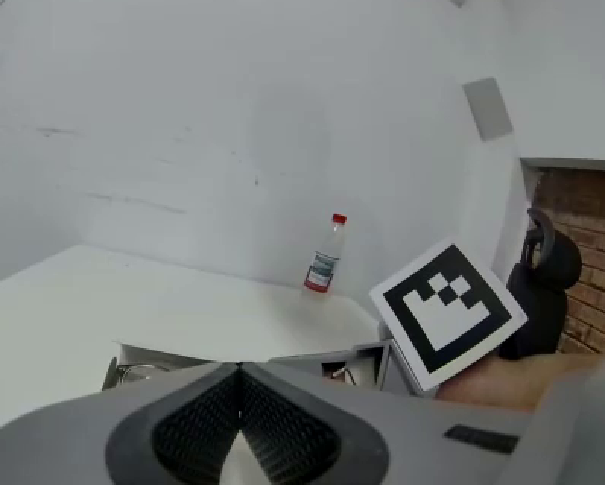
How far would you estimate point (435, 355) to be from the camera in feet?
0.363

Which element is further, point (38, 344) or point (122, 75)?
point (122, 75)

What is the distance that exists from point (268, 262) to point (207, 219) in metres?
0.206

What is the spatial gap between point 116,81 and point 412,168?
36.46 inches

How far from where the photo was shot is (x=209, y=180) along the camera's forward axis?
53.7 centimetres

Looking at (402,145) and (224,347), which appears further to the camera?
(402,145)

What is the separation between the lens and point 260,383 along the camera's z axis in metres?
0.088

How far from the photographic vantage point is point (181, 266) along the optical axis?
54.7 cm

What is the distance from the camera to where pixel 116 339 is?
226mm

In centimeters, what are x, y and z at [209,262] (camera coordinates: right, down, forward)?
(-24.8, 5.4, 57.6)

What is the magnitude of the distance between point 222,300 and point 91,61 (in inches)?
29.05

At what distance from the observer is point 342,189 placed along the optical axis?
0.675 meters

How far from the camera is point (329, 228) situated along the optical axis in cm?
58.4

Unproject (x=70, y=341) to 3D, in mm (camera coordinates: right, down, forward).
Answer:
(-281, 130, 179)

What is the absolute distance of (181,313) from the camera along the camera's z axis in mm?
354

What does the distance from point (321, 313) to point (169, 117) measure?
0.626 metres

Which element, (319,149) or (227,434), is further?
(319,149)

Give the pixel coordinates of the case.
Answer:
[193,362]
